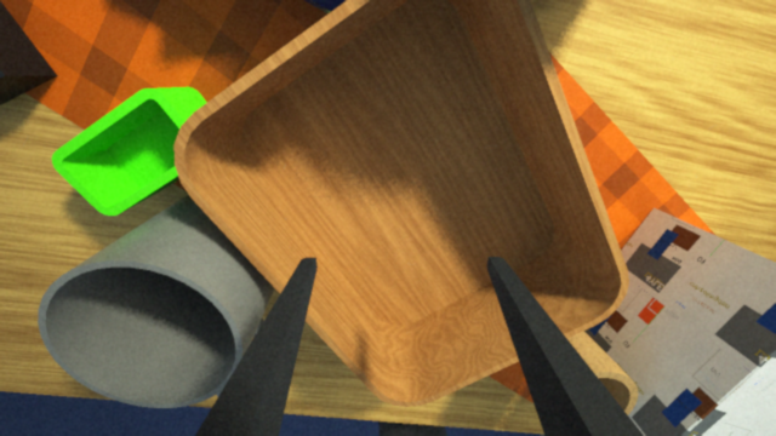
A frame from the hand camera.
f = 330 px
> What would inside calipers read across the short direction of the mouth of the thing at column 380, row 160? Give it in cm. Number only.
15.3
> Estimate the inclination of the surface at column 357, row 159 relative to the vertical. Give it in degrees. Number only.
90
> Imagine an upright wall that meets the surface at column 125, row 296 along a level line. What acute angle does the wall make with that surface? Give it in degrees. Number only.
0
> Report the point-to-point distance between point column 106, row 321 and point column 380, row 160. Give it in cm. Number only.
17.9
